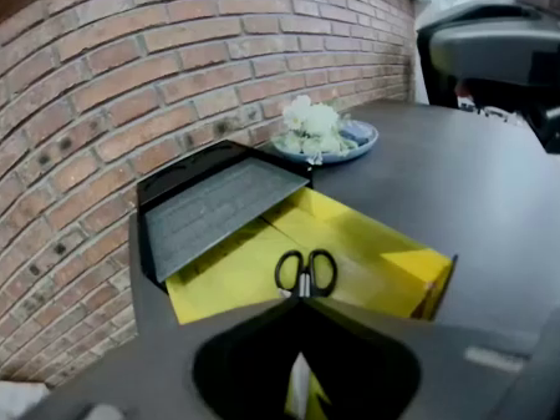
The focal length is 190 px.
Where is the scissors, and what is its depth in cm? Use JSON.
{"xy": [306, 287], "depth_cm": 17.8}
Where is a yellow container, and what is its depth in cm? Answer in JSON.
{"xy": [390, 273], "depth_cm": 17.8}
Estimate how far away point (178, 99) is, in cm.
36.2
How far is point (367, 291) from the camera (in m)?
0.17
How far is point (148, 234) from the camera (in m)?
0.20
